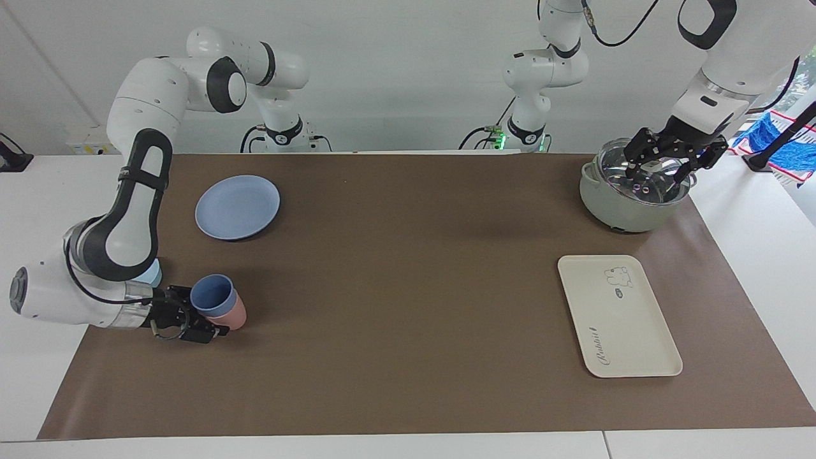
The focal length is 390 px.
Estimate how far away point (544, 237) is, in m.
1.07
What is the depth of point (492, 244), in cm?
105.6
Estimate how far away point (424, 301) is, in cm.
95.4
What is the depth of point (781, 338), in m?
0.92
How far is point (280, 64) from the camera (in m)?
1.05
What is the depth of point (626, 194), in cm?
99.6
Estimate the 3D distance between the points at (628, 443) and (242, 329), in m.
0.85
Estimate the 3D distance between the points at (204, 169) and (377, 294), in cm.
68.7
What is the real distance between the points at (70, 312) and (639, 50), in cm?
205.6
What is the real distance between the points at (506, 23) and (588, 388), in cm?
135.5
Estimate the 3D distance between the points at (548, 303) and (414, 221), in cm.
41.0
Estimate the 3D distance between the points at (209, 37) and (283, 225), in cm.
47.4
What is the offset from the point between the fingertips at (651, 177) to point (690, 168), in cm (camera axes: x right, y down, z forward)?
4.8, -1.1, -3.4
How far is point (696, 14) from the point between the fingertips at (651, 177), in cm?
27.9
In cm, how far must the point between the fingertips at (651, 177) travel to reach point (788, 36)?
29.8
